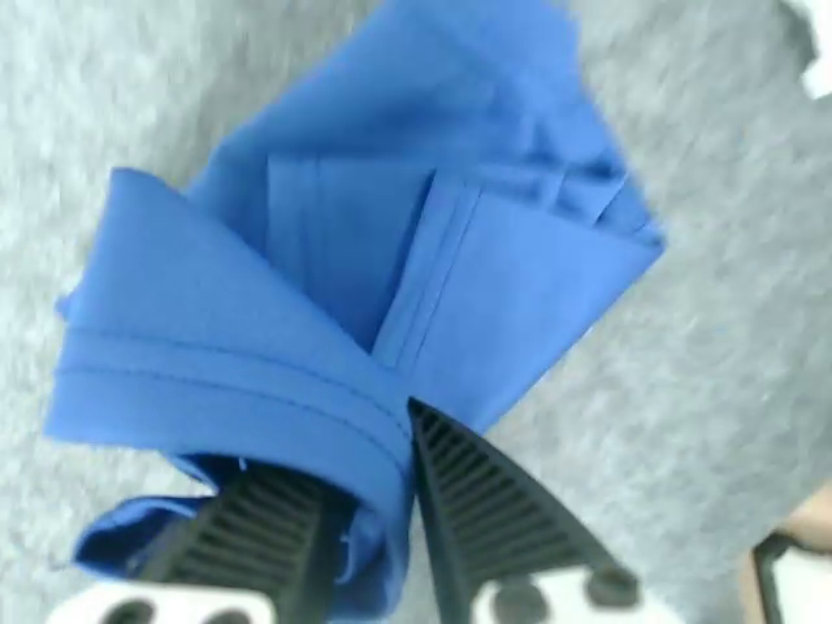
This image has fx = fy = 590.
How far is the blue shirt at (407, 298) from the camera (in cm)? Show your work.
Actual size ≈ 13.5 cm
Edges: (214, 153), (527, 388)
Size in pixels = √((527 - 214)² + (388 - 153)²) = 391 px
Distance = focal length × actual size / size in pixels = 590 × 13.5 / 391 = 20.4 cm
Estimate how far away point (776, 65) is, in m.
0.203
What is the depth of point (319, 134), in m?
0.191
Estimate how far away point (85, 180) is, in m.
0.214
